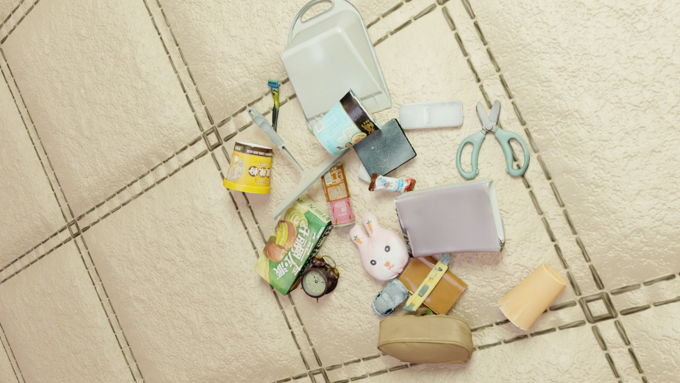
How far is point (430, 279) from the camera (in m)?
1.06
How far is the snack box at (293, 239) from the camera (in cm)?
122.3
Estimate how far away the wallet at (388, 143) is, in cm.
107.5
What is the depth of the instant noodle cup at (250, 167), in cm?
121.8
